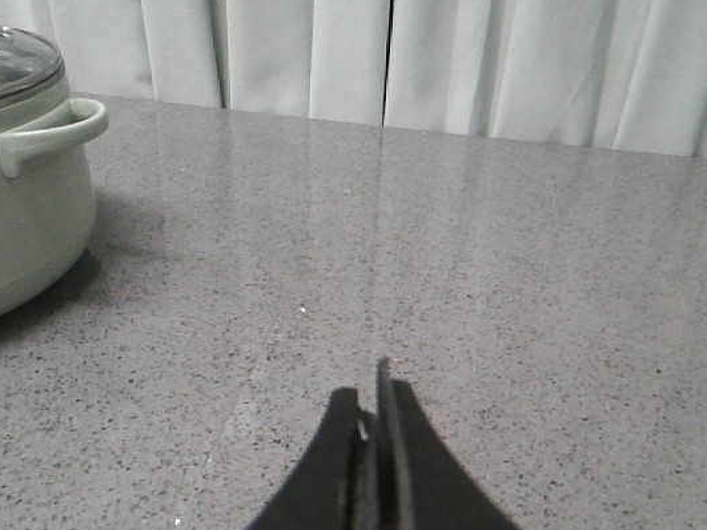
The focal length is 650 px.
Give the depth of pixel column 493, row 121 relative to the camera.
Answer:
76 centimetres
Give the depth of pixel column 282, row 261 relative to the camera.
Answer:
49 centimetres
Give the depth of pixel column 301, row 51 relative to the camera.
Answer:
77 centimetres
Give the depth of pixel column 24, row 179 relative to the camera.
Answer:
37 centimetres
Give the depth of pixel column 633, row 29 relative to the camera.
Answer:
68 centimetres
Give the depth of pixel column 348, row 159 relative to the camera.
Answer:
68 centimetres
